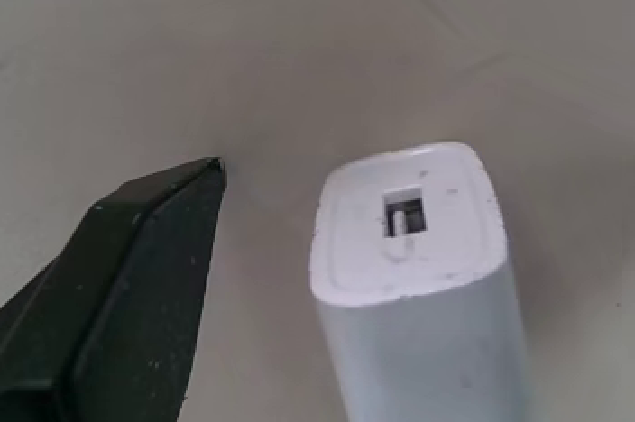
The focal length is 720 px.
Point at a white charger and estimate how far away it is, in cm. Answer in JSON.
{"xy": [419, 291], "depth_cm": 7.9}
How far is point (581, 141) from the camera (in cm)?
10.7
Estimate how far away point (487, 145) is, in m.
0.108
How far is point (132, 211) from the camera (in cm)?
7.6
